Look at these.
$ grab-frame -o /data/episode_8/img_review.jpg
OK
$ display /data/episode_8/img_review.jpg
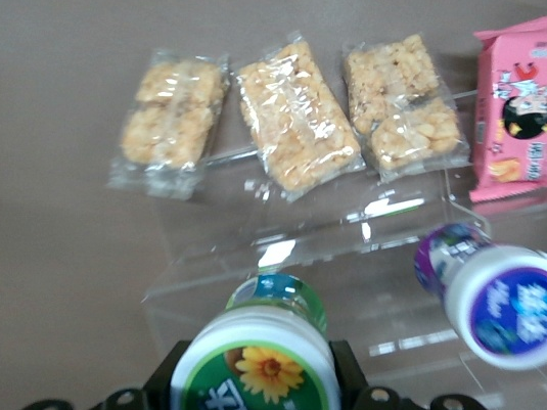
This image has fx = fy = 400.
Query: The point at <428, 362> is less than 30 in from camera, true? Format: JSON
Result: {"value": true}
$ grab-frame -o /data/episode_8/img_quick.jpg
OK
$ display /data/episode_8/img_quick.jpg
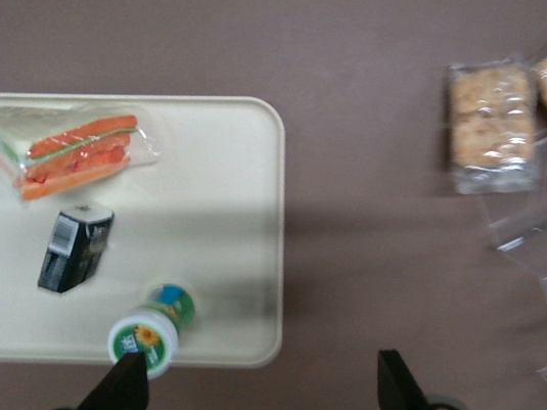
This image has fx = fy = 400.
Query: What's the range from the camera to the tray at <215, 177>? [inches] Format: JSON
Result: {"value_in": 15.1}
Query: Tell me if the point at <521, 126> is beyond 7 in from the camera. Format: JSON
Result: {"value": true}
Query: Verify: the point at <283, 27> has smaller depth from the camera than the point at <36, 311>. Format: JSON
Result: {"value": true}
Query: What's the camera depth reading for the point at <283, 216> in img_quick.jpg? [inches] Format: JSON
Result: {"value_in": 15.2}
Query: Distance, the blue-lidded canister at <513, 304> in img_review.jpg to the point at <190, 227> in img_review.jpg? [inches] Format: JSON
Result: {"value_in": 10.2}
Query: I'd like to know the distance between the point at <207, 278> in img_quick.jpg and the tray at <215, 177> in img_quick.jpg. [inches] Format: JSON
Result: {"value_in": 4.0}
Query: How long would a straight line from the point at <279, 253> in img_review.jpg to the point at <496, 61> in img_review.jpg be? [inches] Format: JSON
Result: {"value_in": 8.6}
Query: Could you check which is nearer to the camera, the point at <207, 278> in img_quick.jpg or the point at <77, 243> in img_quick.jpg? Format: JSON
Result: {"value": "point at <77, 243> in img_quick.jpg"}
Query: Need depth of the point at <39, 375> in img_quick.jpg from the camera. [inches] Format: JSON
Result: {"value_in": 16.8}
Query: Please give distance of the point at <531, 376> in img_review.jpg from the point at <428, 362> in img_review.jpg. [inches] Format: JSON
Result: {"value_in": 3.8}
